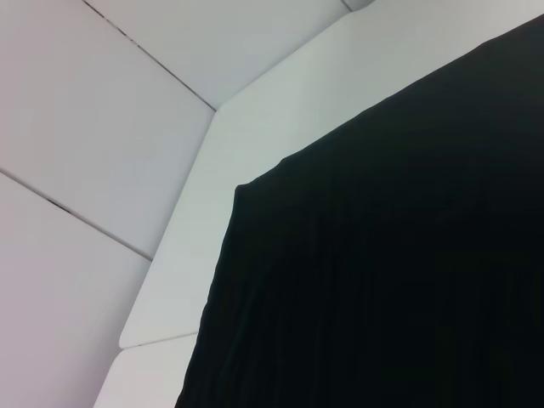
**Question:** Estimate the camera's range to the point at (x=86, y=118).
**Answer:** 91.9 centimetres

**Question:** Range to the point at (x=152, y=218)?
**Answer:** 96.6 centimetres

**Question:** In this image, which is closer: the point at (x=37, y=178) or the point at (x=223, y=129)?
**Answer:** the point at (x=37, y=178)

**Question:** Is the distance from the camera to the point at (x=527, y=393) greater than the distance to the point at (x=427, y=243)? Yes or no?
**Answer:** no

